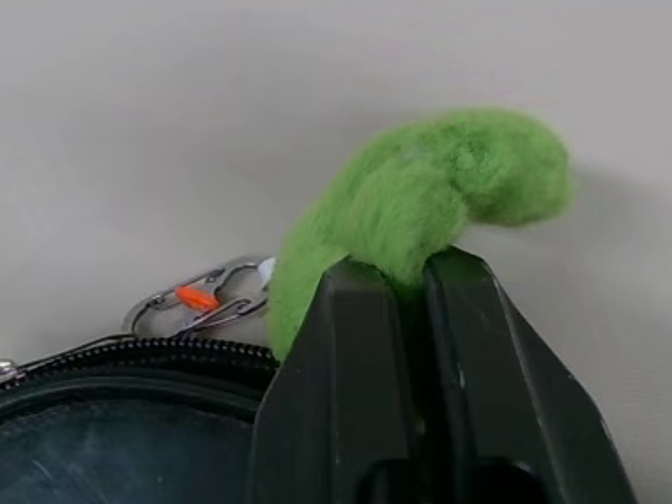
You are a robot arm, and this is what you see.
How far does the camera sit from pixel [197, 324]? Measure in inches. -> 5.6 inches.
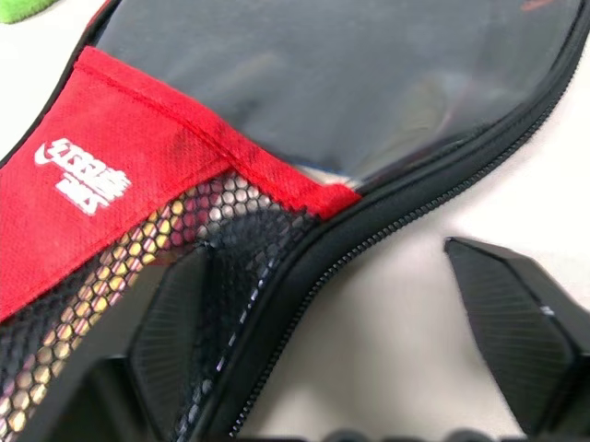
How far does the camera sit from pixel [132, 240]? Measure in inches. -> 3.9 inches.
